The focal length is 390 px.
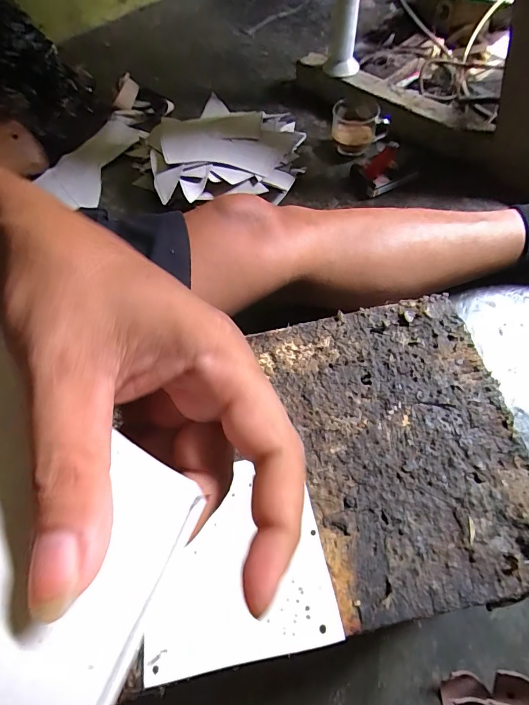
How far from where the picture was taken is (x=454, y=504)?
0.229 metres

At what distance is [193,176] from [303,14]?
2.074 feet

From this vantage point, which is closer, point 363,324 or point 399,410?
point 399,410

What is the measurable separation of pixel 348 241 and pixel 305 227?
5.1 cm

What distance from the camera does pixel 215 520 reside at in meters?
0.228

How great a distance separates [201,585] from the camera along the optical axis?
214 mm

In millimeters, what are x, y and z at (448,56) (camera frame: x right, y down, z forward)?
(378, -606, 801)

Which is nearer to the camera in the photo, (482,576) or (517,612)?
(482,576)

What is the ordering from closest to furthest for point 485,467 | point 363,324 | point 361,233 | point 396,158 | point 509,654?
point 485,467
point 363,324
point 509,654
point 361,233
point 396,158

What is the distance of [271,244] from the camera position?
1.304ft

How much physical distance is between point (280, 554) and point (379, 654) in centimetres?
30.6

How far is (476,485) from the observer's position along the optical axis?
0.234 meters

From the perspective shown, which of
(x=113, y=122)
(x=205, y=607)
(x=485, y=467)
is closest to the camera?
(x=205, y=607)

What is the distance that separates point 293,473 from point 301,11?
1.100 metres

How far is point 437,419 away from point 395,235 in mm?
259

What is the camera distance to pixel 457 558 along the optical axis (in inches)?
8.47

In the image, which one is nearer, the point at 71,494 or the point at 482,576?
the point at 71,494

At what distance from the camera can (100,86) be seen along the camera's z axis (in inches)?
30.00

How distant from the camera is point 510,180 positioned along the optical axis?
0.622 meters

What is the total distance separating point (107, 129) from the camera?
70.9 centimetres

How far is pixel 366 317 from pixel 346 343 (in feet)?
0.092

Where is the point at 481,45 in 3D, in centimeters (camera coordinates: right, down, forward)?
(44.7, -63.2, 80.4)

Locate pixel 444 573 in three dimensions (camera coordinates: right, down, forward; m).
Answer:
(0.098, 0.120, 0.212)
